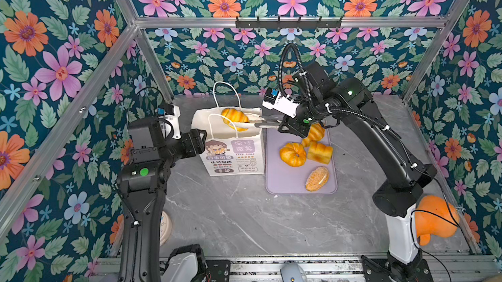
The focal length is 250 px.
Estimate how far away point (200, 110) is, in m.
0.824
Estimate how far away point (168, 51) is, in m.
1.074
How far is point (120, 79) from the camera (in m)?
0.905
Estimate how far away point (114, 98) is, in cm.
88.1
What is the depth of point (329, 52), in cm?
108.1
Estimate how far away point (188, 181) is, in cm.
96.1
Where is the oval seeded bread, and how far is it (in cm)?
(318, 178), 90.3 cm
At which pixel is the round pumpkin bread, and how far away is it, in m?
(293, 154), 0.981 m
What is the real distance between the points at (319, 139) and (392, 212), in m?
0.535
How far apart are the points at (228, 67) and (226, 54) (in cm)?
6.7
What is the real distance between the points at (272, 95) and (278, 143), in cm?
45.8
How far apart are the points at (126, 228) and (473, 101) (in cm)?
106.7
